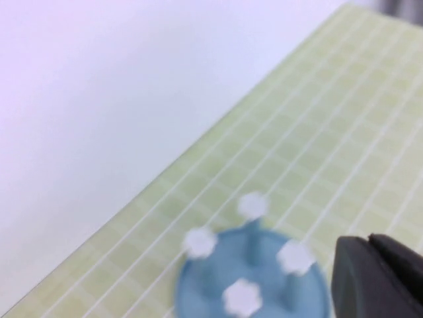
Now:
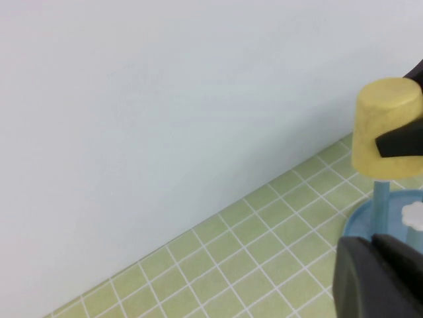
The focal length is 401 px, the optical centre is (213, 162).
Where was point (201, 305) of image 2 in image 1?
out of view
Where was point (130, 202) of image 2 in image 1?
out of view
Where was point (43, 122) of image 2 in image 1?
out of view
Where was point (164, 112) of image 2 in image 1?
out of view
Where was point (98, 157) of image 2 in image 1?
out of view
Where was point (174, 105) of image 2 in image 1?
out of view
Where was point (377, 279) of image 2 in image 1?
on the gripper
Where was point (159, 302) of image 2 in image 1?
out of view
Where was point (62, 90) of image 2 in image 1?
out of view
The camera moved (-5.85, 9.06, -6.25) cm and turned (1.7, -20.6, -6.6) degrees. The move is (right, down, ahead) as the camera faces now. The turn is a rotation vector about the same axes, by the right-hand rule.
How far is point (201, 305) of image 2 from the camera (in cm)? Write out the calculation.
In image 1: out of view, so can't triangulate
Estimated depth ≈ 55.0 cm
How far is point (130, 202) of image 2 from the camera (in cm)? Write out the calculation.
In image 1: out of view, so can't triangulate
Estimated depth ≈ 52.8 cm
